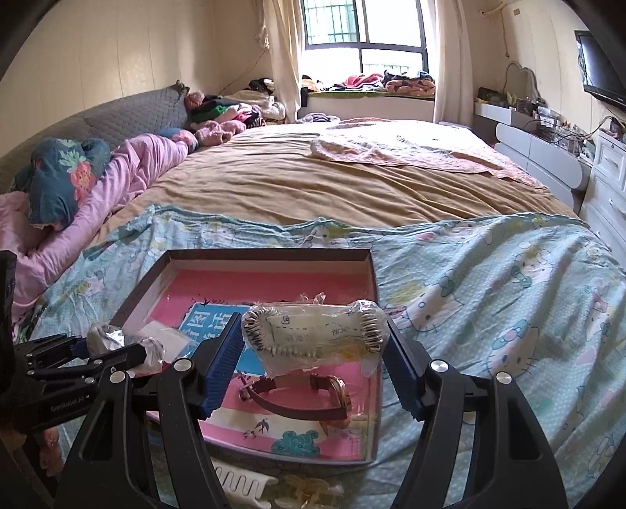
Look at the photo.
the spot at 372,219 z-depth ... 40.2 cm.
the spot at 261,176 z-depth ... 63.3 cm.
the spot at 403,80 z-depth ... 193.5 cm.
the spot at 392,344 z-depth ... 8.7 cm.
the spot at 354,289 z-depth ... 27.4 cm.
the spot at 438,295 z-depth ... 23.6 cm.
